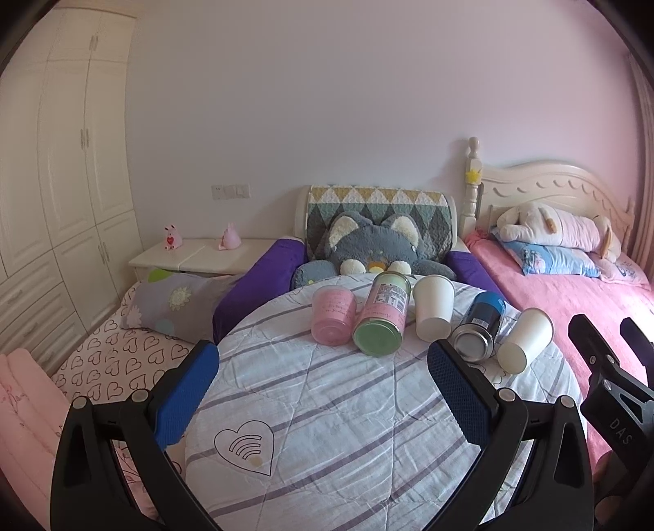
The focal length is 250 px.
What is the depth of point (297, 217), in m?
1.135
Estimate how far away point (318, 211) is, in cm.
110.7
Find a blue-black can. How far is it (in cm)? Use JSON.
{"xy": [480, 327], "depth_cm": 26.7}
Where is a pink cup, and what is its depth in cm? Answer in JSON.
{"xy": [332, 313], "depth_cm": 32.6}
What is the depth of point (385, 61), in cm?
88.4
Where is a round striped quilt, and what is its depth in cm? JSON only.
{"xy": [327, 409], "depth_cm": 24.5}
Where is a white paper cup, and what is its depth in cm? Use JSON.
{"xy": [433, 309], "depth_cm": 32.3}
